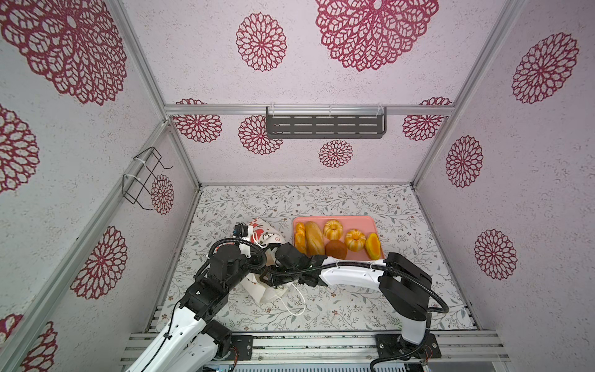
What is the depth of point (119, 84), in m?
0.729
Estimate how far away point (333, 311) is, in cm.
83.5
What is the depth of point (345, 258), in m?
0.962
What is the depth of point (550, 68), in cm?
61.6
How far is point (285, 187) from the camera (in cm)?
123.8
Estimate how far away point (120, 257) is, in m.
0.745
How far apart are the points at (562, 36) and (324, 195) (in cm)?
89.0
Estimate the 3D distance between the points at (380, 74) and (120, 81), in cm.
88.7
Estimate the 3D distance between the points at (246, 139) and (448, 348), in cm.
111.9
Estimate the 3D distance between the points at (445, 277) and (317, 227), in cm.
54.5
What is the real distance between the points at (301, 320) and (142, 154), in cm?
81.6
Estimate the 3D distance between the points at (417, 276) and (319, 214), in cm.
64.5
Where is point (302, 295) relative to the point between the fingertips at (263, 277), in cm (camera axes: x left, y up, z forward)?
-14.2, -8.0, 4.1
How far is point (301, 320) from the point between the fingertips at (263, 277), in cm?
20.1
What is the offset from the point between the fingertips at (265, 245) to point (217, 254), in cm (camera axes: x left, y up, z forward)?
8.4, 1.5, -20.7
